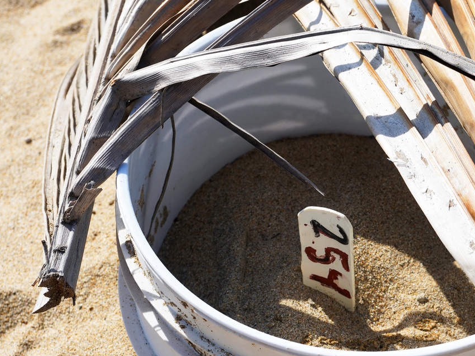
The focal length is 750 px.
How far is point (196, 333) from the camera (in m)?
0.437
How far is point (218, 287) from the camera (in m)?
0.563
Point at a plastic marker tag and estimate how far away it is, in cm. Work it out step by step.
Position in the image: (327, 253)
Endpoints: (315, 206), (344, 307)
Apparent span = √((344 - 315)² + (307 - 206)²) = 105 px
True span ≈ 6.9 cm
Depth = focal length × true span / apparent span = 750 × 6.9 / 105 = 49.3 cm
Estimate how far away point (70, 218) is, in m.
0.451
